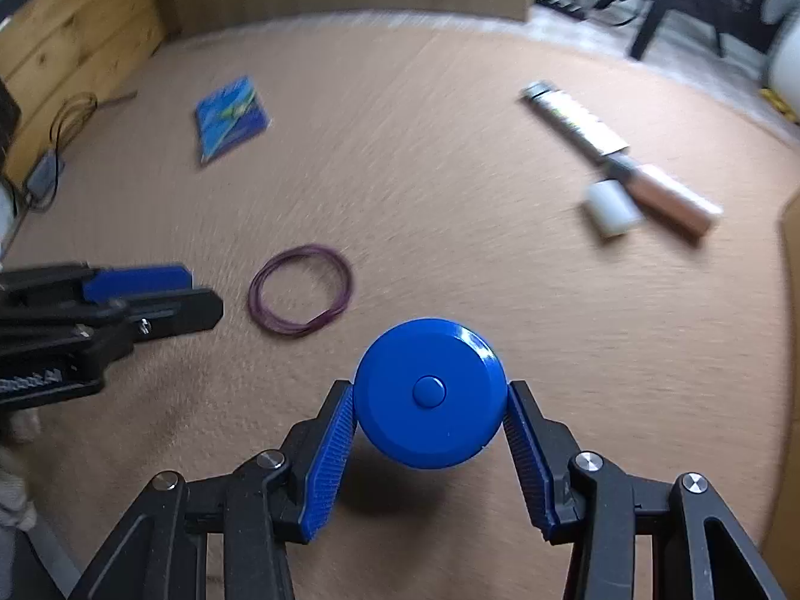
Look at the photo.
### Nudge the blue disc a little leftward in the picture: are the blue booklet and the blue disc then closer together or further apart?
closer together

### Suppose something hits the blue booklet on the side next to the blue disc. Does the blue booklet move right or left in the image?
left

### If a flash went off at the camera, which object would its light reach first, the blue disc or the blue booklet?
the blue disc

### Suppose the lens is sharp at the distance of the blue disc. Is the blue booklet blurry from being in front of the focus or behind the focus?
behind the focus

